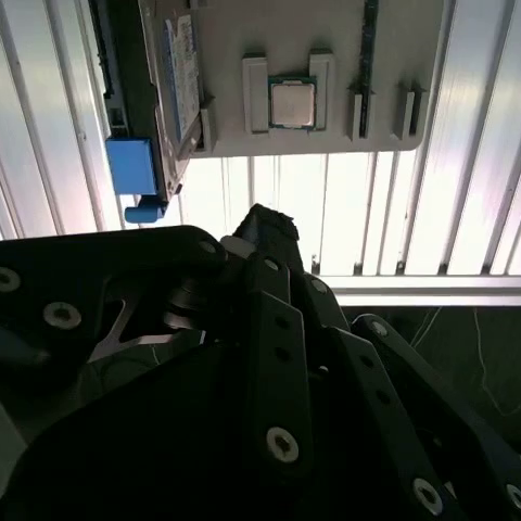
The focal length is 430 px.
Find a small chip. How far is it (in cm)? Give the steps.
Location: (291, 94)
Endpoints: (293, 80), (293, 127)
Span in the image = 127 − 80 = 47 px
Physical span ≈ 3.3 cm
Distance from the camera = focal length × physical span ÷ span in the image = 430 × 3.3 ÷ 47 = 30.2 cm
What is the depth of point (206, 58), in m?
0.310
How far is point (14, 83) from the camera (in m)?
0.334
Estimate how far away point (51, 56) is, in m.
0.323
